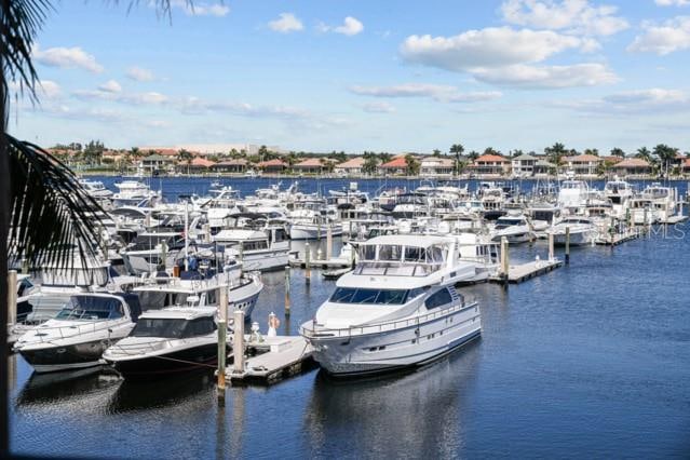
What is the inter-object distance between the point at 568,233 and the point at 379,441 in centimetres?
5158

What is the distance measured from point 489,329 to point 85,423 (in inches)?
817

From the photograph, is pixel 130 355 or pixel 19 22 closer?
pixel 19 22

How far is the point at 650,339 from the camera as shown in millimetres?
39656

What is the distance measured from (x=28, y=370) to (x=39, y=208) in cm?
2729

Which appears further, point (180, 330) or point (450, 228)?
point (450, 228)

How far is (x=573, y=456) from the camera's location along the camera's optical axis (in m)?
23.9

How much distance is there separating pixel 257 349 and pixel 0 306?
98.2 ft

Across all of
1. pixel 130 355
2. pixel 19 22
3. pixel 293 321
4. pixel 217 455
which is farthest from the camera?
pixel 293 321

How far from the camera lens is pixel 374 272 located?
118 ft

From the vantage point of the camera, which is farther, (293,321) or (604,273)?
(604,273)

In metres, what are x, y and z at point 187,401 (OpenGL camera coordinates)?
(-5.17, -5.61, -28.66)

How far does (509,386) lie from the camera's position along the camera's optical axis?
3106cm

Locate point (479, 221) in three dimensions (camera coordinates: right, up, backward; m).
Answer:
(11.44, 0.69, -74.06)

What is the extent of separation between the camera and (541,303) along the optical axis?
49.2 meters

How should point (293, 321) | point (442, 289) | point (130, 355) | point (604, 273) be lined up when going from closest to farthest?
point (130, 355) < point (442, 289) < point (293, 321) < point (604, 273)

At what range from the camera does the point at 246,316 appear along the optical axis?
4225cm

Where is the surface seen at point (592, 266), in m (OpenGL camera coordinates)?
(19.06, -2.79, -67.38)

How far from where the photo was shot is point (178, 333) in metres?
31.0

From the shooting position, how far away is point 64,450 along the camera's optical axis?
23922 millimetres

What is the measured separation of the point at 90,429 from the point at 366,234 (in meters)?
44.8

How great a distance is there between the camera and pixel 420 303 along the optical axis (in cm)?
3319

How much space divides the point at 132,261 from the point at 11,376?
22.9m
